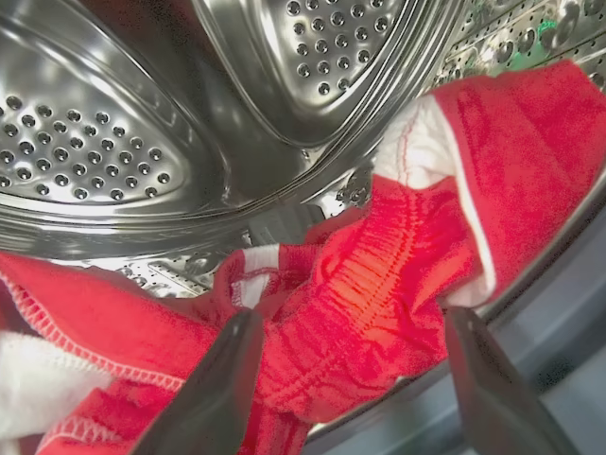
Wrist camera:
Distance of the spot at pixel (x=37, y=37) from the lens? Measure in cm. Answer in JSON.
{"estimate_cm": 32.4}

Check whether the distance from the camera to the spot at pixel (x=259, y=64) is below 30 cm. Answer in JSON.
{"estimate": false}

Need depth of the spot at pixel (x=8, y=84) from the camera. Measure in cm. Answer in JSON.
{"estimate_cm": 33.4}

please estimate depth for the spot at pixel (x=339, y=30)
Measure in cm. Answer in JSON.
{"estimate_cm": 34.8}

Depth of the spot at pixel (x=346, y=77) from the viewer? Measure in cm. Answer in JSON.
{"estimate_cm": 36.3}

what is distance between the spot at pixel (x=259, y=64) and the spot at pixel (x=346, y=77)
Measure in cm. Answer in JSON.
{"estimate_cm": 6.5}

